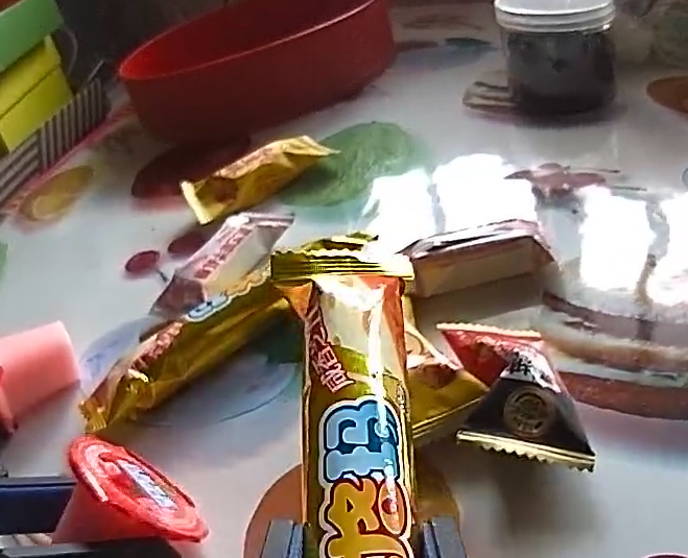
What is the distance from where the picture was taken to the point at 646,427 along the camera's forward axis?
0.177m

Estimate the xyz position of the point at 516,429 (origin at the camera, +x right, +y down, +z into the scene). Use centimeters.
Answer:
(4.8, 4.1, 16.9)

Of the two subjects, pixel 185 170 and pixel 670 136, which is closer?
pixel 670 136

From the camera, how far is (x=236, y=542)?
184mm

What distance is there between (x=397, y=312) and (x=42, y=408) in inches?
7.53

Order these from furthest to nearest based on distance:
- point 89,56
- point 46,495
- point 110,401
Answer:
point 89,56 > point 110,401 > point 46,495

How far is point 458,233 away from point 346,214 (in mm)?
79

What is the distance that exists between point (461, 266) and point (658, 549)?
0.423 feet

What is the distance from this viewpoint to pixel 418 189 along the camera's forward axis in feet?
1.036

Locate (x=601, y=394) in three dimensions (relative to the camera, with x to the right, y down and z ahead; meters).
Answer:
(0.083, 0.035, 0.191)

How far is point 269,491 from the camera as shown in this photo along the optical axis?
0.196 metres

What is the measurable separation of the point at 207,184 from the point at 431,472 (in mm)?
218

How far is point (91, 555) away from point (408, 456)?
0.092 meters

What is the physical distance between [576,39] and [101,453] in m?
0.316

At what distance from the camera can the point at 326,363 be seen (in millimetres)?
134

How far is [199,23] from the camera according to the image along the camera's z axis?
559 mm

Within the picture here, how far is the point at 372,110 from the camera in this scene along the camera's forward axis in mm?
410

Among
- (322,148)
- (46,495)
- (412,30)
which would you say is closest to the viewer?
(46,495)

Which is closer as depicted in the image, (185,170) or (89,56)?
(185,170)

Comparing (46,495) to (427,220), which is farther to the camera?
(427,220)

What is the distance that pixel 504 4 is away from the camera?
1.137 feet

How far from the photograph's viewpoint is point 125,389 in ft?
0.732

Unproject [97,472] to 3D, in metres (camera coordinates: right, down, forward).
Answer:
(-0.071, 0.053, 0.167)
